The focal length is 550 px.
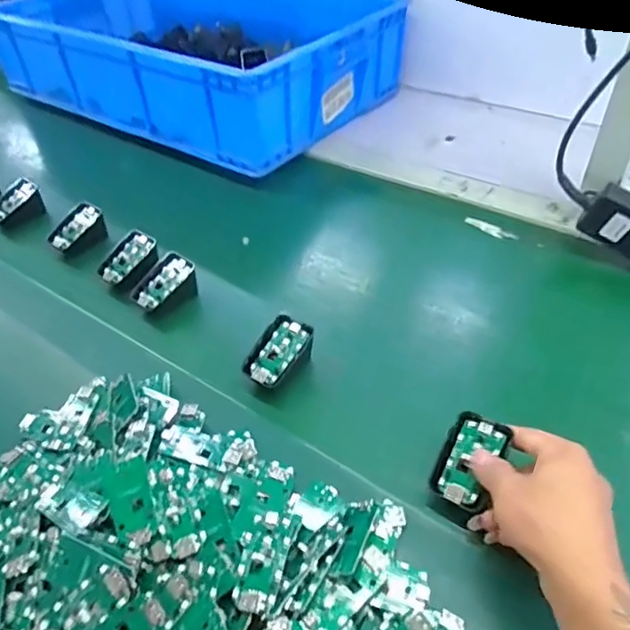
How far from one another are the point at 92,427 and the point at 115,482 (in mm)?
79

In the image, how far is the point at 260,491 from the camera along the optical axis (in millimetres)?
409

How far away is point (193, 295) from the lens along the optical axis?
1.946 ft

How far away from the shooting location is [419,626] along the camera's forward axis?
1.096 ft

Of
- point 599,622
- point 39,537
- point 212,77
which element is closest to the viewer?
point 599,622

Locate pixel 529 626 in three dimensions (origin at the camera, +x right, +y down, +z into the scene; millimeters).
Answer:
(134, 196, 351)

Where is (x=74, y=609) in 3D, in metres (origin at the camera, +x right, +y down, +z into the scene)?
(-0.157, 0.192, 0.350)

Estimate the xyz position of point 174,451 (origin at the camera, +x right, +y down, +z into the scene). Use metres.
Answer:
(-0.109, 0.106, 0.422)

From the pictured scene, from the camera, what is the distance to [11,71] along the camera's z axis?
0.992 metres

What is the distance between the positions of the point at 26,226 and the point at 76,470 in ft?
1.471

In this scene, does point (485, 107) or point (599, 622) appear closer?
point (599, 622)

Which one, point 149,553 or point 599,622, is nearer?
point 599,622

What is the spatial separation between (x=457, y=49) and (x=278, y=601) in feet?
2.874

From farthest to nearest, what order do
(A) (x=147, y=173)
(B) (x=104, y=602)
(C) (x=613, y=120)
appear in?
(A) (x=147, y=173) → (C) (x=613, y=120) → (B) (x=104, y=602)

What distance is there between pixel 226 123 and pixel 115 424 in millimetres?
449

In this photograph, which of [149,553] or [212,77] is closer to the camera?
[149,553]

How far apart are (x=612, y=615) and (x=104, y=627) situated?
29.1 cm

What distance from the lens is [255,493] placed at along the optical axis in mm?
408

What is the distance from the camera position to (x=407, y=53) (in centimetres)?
93.9

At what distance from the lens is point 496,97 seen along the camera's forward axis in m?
0.930

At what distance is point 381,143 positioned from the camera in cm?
84.3

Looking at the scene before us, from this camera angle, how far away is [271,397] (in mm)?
507

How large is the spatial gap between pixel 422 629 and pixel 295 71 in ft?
2.115
